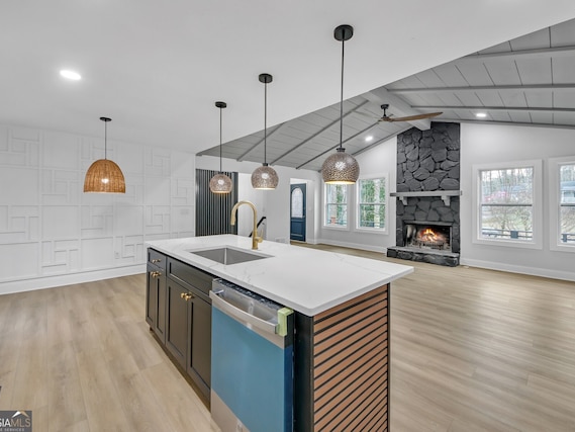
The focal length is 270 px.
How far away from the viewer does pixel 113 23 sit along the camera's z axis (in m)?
1.73

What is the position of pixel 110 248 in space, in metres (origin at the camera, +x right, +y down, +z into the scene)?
(-3.14, 0.57, 4.83)

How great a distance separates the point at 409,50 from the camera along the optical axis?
1992mm

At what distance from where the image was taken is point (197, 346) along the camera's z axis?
1.86 m

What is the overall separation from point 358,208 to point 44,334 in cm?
708

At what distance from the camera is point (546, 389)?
1918 mm

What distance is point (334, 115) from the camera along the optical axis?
5.67 meters

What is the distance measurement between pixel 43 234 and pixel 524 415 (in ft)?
19.5

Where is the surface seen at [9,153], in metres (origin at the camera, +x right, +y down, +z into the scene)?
(-4.04, -0.92, 3.98)

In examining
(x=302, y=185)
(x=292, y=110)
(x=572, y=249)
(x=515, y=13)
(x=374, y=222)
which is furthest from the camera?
(x=302, y=185)

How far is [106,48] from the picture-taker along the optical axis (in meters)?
2.00

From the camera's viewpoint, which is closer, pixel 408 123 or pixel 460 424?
pixel 460 424

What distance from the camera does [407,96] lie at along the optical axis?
16.3 feet

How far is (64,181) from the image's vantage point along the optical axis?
4.38 metres

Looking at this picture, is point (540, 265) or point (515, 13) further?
point (540, 265)

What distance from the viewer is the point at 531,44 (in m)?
2.62

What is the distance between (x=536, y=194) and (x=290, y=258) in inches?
216

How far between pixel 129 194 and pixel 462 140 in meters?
6.94

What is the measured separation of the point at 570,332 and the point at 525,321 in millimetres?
350

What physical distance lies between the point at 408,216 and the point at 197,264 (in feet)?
20.4

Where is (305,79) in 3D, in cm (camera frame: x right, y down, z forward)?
(17, -126, 248)

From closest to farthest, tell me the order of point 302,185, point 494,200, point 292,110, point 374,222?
point 292,110, point 494,200, point 374,222, point 302,185

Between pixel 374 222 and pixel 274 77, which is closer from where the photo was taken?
pixel 274 77
